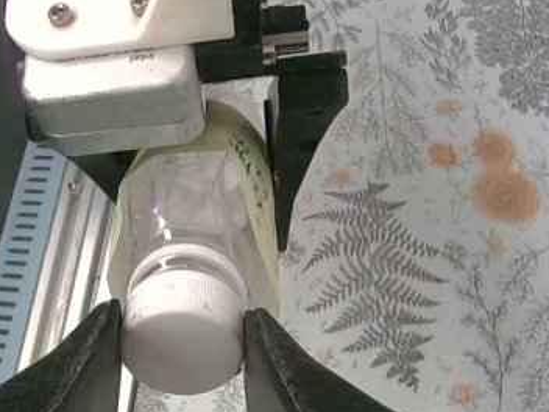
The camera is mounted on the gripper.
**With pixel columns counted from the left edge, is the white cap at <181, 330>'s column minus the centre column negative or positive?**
Negative.

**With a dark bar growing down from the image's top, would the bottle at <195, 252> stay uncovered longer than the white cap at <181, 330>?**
No.

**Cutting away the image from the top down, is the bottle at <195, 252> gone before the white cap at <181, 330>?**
Yes.

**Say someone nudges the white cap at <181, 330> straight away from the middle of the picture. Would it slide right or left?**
Left.

